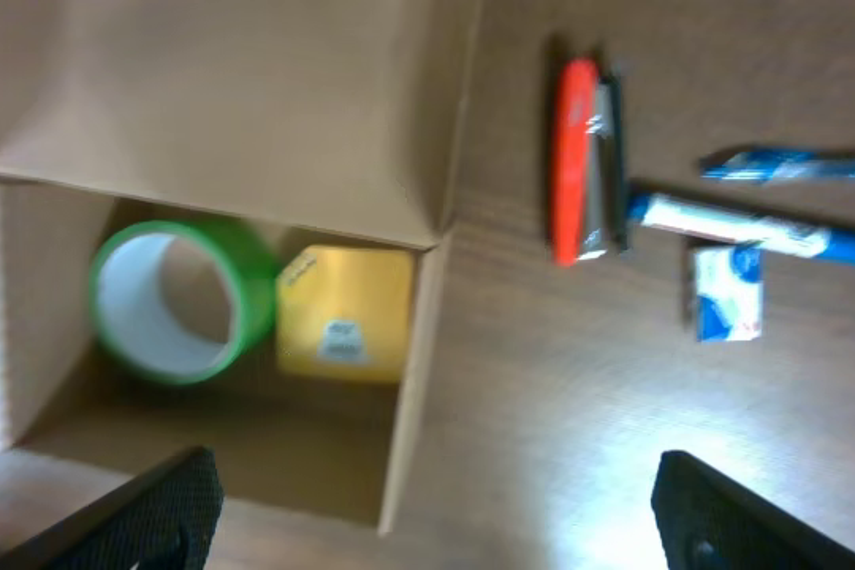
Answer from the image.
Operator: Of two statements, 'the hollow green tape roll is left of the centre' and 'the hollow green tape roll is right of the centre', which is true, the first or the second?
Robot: the first
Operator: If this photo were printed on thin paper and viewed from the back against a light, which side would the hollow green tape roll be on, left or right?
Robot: right
